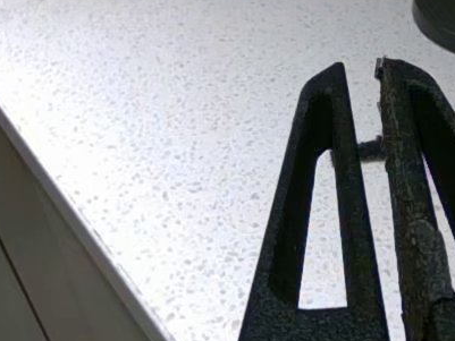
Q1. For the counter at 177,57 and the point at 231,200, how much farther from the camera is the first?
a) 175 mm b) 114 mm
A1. b

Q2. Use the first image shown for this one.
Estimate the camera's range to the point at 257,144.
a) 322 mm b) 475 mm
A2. b

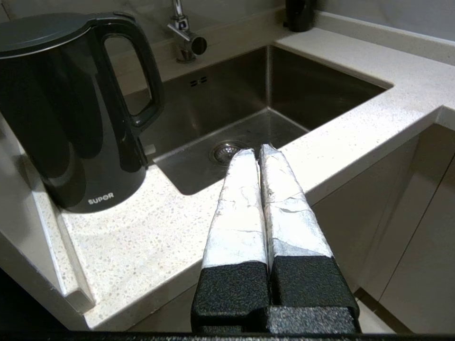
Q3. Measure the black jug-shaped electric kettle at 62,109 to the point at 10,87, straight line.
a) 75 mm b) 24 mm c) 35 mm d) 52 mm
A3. d

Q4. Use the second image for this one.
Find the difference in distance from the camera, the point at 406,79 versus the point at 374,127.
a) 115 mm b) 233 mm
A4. a

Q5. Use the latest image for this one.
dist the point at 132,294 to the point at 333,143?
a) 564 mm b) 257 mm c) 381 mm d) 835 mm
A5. c

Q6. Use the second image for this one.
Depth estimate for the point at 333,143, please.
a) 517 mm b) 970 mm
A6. a

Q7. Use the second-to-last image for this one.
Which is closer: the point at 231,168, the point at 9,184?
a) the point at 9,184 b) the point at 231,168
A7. b

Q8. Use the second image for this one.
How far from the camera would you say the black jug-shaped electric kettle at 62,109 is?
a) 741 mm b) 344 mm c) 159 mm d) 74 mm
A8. b

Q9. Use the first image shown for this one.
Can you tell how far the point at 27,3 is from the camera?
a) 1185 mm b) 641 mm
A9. b

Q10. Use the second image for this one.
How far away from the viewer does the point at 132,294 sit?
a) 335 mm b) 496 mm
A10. a

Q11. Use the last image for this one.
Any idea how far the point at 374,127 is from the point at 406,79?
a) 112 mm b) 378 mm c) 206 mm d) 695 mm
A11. c

